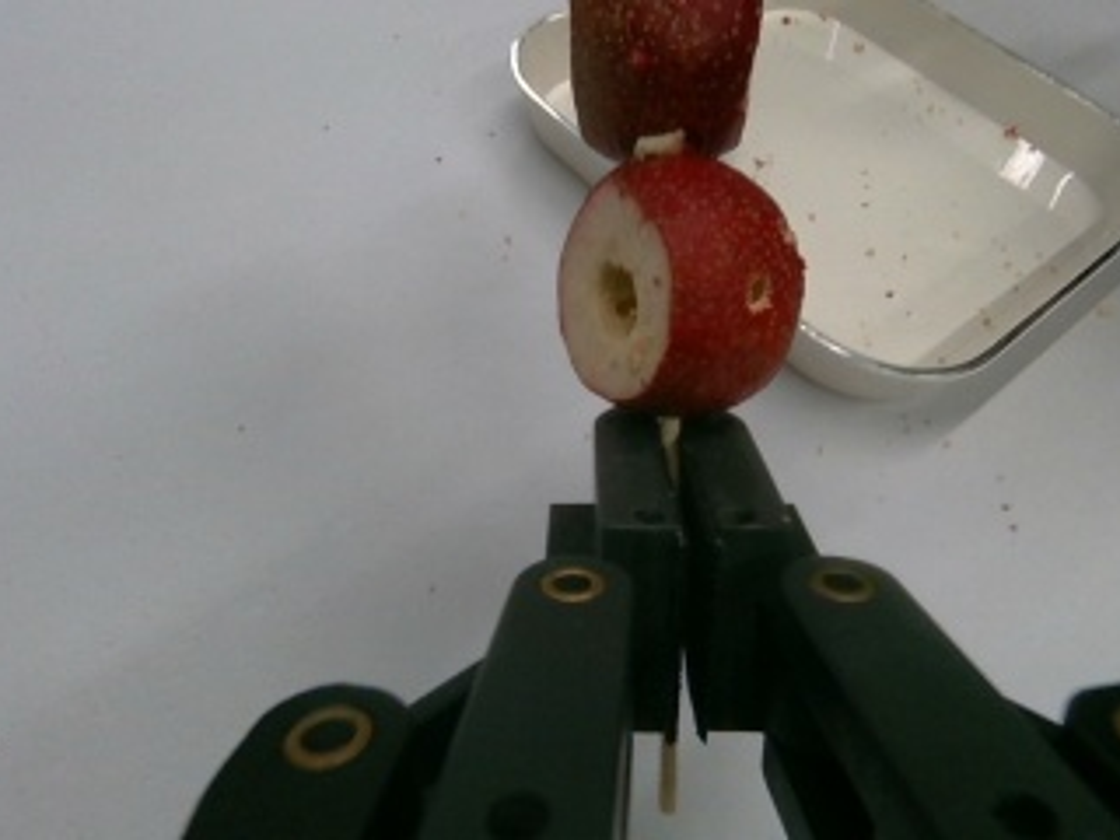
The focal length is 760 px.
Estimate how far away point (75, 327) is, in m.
0.157
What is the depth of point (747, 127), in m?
0.224
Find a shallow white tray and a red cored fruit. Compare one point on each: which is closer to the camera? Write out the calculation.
Shallow white tray: at (967, 190), depth ≈ 22.1 cm
Red cored fruit: at (680, 264), depth ≈ 7.1 cm
Compare the depths: 7.1 < 22.1
Closer to the camera: red cored fruit
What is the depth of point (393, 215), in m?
0.188
